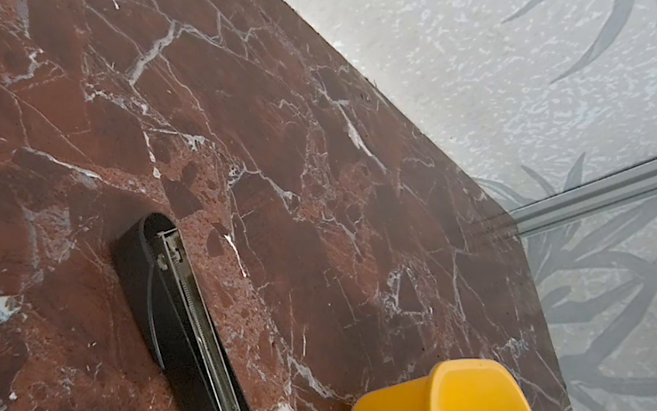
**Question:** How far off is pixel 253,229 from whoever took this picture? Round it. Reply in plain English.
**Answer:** In this image, the depth of pixel 253,229 is roughly 13 inches.

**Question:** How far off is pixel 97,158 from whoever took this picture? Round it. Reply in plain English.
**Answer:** In this image, the depth of pixel 97,158 is roughly 10 inches.

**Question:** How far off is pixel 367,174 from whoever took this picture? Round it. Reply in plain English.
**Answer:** In this image, the depth of pixel 367,174 is roughly 21 inches.

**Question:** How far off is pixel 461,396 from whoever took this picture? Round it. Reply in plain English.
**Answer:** In this image, the depth of pixel 461,396 is roughly 16 inches.

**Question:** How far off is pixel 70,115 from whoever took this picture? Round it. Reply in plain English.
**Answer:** In this image, the depth of pixel 70,115 is roughly 10 inches.

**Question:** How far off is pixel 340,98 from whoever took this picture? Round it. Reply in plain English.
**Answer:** In this image, the depth of pixel 340,98 is roughly 21 inches.

